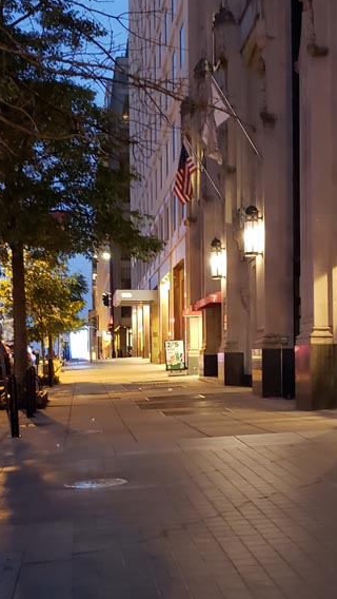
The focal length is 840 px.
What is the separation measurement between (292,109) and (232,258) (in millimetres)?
6444

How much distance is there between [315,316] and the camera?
17557mm

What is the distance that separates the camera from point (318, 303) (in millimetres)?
17618

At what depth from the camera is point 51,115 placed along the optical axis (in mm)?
6020

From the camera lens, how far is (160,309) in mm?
54872

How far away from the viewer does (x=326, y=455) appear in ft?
36.0

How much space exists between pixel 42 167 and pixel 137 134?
31.8 feet

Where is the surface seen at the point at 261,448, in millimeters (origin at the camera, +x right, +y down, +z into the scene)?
(1321, 2115, 11852)

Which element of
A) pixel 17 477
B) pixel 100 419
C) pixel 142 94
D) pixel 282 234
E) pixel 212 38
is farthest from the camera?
pixel 212 38

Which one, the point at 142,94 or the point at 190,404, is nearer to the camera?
the point at 142,94

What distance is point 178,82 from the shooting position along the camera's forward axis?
4.83 metres

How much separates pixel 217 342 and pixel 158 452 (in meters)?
21.5

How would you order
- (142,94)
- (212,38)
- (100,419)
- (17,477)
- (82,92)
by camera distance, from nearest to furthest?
1. (142,94)
2. (82,92)
3. (17,477)
4. (100,419)
5. (212,38)

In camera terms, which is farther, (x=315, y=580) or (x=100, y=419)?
(x=100, y=419)

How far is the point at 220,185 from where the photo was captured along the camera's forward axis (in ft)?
99.7

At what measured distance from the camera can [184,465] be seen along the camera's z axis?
10.6 m

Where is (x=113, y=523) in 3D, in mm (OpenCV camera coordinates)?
(-488, 1978, 7344)

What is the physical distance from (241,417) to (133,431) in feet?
9.06

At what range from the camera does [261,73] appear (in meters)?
24.1

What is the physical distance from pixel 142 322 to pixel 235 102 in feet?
145

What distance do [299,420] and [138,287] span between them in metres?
61.4

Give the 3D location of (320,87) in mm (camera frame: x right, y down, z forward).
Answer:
(3172, -4414, 17803)

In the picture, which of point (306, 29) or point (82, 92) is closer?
point (82, 92)
